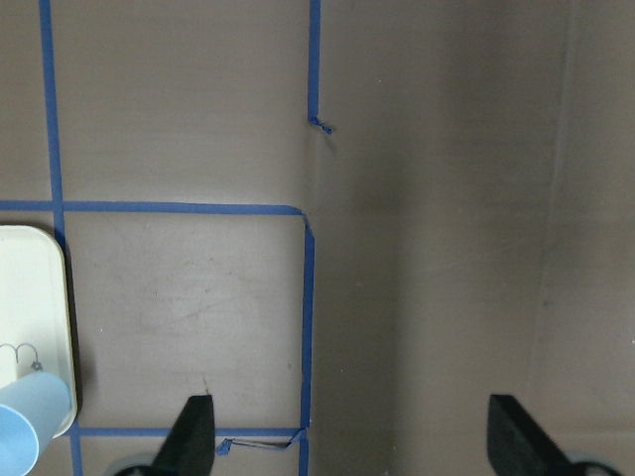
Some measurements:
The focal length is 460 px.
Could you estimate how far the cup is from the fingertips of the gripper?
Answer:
37.6 cm
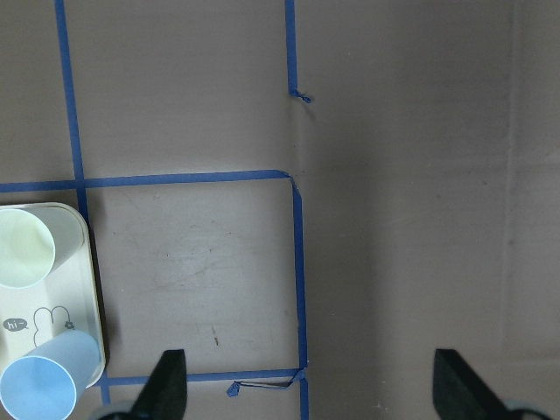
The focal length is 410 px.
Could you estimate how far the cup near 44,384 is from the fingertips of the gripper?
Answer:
41.6 cm
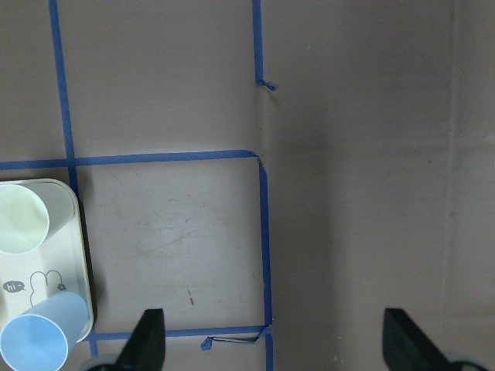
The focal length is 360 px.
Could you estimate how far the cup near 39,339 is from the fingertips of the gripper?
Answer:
41.5 cm
